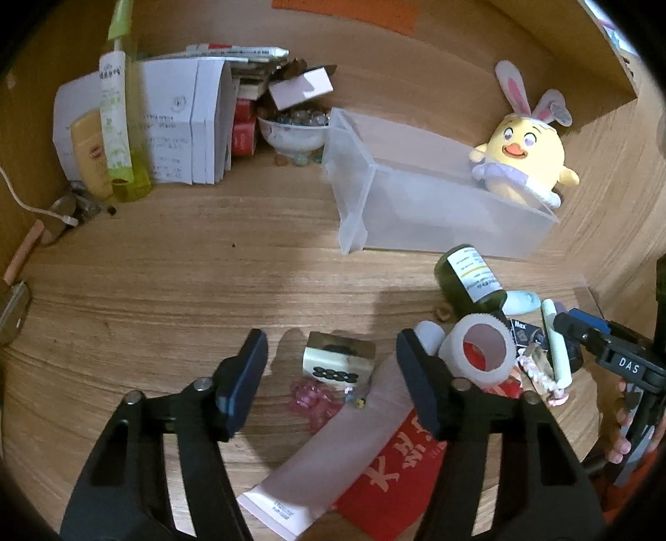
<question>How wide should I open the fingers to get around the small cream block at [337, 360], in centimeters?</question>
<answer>3.4 cm</answer>
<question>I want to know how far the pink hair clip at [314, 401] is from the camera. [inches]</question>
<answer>4.7 in</answer>
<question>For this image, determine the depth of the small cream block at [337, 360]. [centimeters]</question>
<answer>11.5 cm</answer>
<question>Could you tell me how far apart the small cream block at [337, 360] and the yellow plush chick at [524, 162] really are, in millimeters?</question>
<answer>407 mm</answer>
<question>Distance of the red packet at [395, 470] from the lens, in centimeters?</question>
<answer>9.4 cm</answer>
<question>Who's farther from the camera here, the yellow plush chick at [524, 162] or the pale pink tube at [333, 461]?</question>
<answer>The yellow plush chick</answer>
